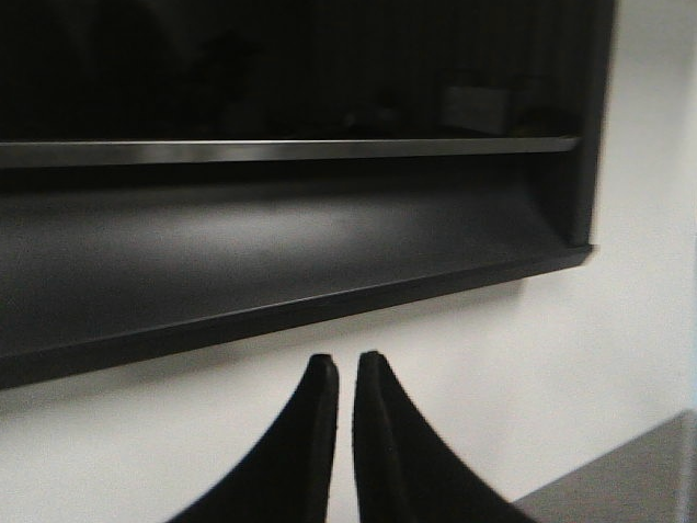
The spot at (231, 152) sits 327 mm from the camera.
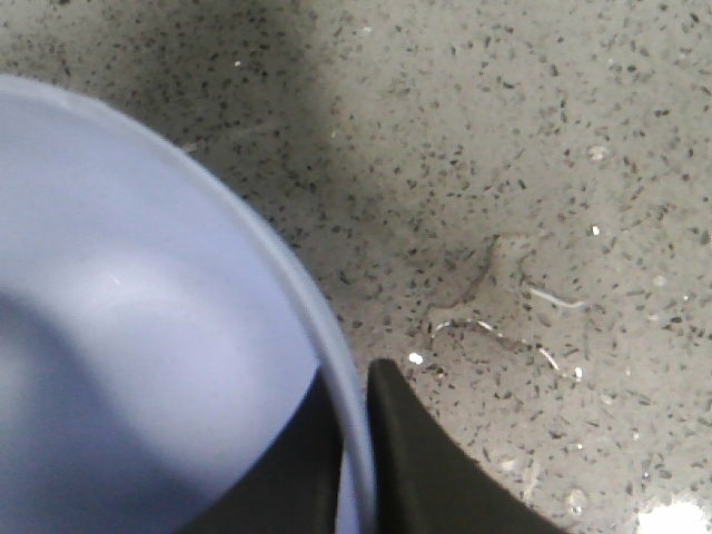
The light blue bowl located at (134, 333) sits 143 mm from the camera.
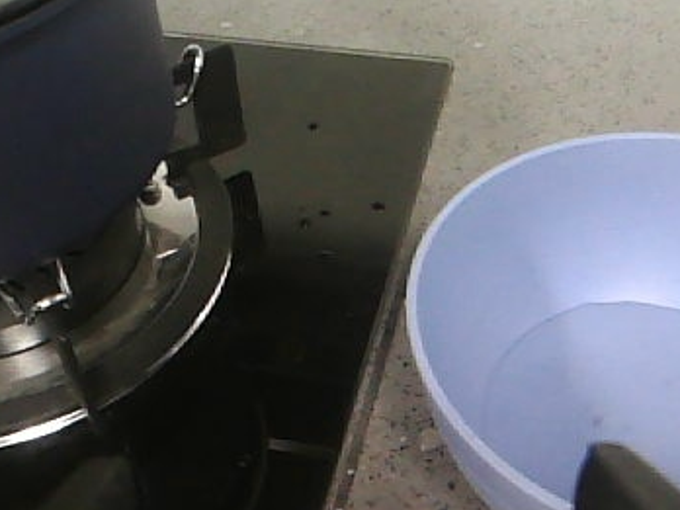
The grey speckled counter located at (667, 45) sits 469 mm from the camera.
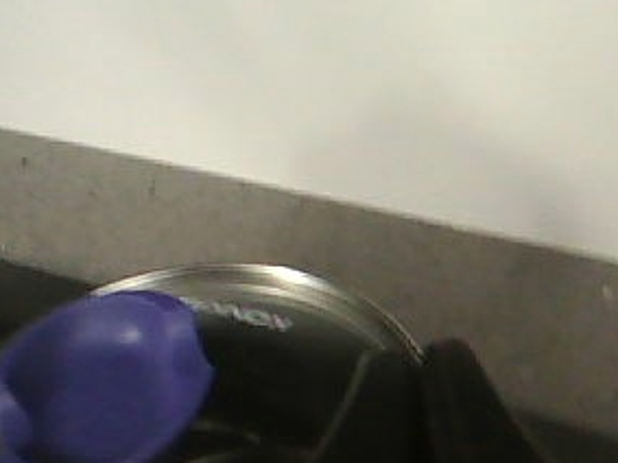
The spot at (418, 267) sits 568 mm from the camera.
